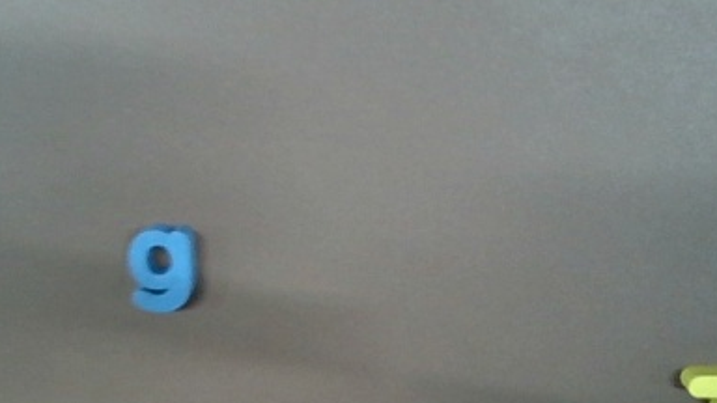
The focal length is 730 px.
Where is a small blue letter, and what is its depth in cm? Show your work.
Position in the image: (163, 254)
Edges: (162, 224), (162, 312)
Size in the image = 312 - 224 = 88 px
Real size ≈ 3.3 cm
Distance from the camera = focal length × real size / size in the image = 730 × 3.3 / 88 = 27.4 cm
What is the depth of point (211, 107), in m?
0.26
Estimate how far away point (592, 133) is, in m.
0.25
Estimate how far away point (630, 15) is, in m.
0.23
